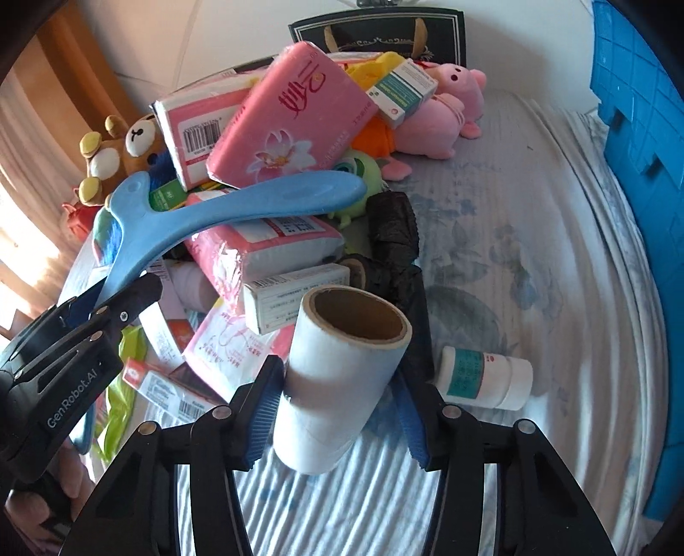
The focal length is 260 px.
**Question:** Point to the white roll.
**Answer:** column 342, row 377

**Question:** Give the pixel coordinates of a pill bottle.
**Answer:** column 485, row 377

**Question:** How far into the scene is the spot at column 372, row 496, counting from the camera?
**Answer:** about 12.2 cm

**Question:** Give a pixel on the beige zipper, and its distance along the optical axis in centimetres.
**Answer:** no beige zipper in this image

